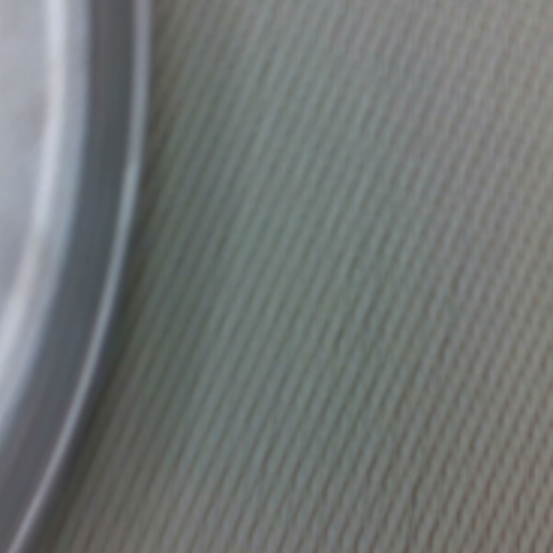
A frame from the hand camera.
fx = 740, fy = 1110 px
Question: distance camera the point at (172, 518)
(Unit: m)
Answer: 0.128 metres

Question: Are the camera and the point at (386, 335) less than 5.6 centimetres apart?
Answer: No

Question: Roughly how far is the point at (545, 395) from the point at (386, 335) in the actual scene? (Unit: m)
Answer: 0.028 metres

